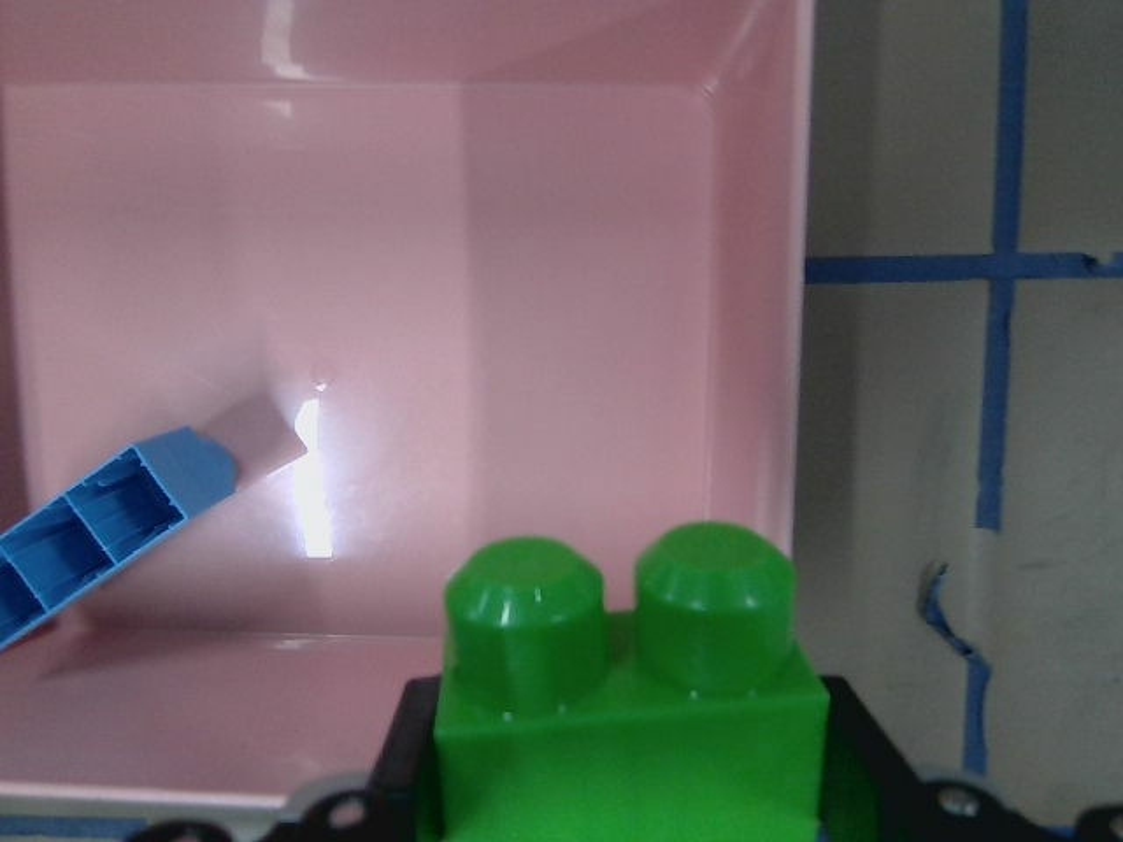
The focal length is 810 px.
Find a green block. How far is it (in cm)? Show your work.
Pixel: (664, 720)
Endpoints: (443, 682), (818, 682)
Apparent size = 818 - 443 = 375 px
Actual size ≈ 6.3 cm
Distance = focal length × actual size / apparent size = 810 × 6.3 / 375 = 13.6 cm
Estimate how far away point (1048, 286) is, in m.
0.315
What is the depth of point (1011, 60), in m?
0.305
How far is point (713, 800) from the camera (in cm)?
13.2
